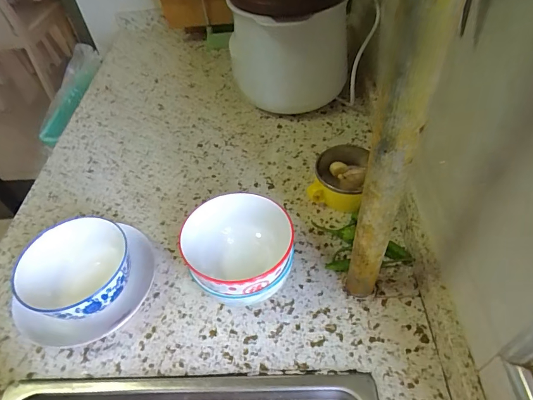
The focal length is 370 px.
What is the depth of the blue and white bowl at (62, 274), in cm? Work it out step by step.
Edge pixels: (13, 268), (129, 267)
True size ≈ 14.1 cm
Apparent size = sqrt((129 - 13)^2 + (268 - 267)^2) = 116 px
Distance from the camera = focal length * true size / apparent size = 370 * 14.1 / 116 = 45.0 cm
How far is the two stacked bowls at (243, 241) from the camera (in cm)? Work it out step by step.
Edge pixels: (178, 248), (294, 248)
True size ≈ 13.8 cm
Apparent size = 294 - 178 = 116 px
Distance from the camera = focal length * true size / apparent size = 370 * 13.8 / 116 = 44.0 cm
